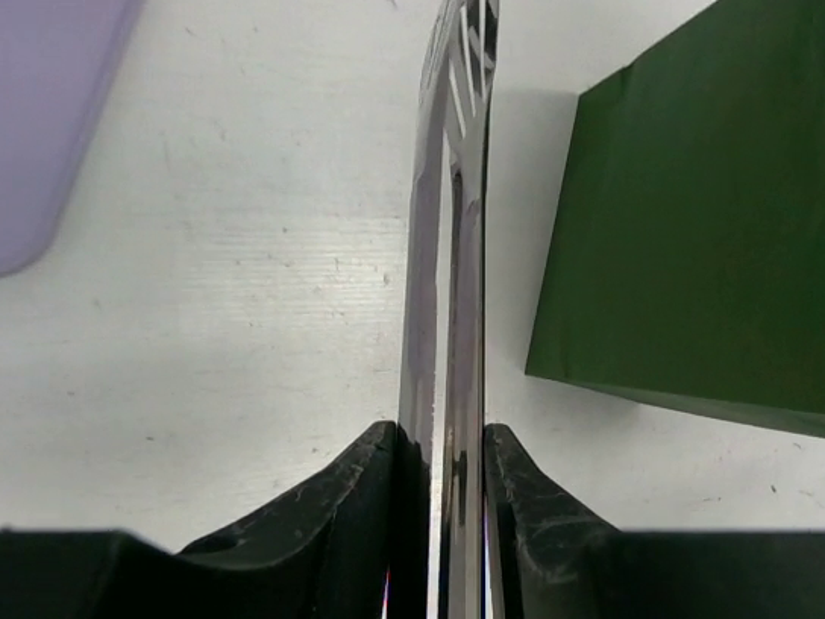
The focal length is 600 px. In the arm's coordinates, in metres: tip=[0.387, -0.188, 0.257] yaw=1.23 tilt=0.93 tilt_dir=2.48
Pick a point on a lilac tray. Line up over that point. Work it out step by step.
Lilac tray: pixel (34, 123)
Where the gripper would land: (303, 388)
Offset right in the picture ~ -0.141 m
Offset up in the picture ~ 0.142 m
Picture right, in the arm's axes = (cos(yaw), sin(yaw)) = (cos(1.23), sin(1.23)) = (0.334, 0.942)
Picture up, in the arm's axes = (-sin(yaw), cos(yaw)) = (-0.942, 0.334)
Move = offset right * picture right + offset up * picture up = -0.141 * (0.334, 0.942) + 0.142 * (-0.942, 0.334) = (-0.181, -0.085) m
New position = tip + move = (0.387, -0.188) + (-0.181, -0.085) = (0.206, -0.273) m
Distance to move = sqrt((-0.181)**2 + (-0.085)**2) = 0.200 m
Lined up before the move (within 0.02 m)? 0.200 >= 0.02, so no
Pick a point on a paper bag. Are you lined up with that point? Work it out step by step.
Paper bag: pixel (746, 228)
Where the gripper would land: (303, 388)
Offset right in the picture ~ 0.162 m
Offset up in the picture ~ 0.076 m
Picture right, in the arm's axes = (cos(yaw), sin(yaw)) = (cos(1.23), sin(1.23)) = (0.334, 0.942)
Picture up, in the arm's axes = (-sin(yaw), cos(yaw)) = (-0.942, 0.334)
Move = offset right * picture right + offset up * picture up = 0.162 * (0.334, 0.942) + 0.076 * (-0.942, 0.334) = (-0.017, 0.178) m
New position = tip + move = (0.387, -0.188) + (-0.017, 0.178) = (0.370, -0.010) m
Distance to move = sqrt((-0.017)**2 + 0.178**2) = 0.179 m
Lined up (within 0.02 m)? 0.179 >= 0.02, so no
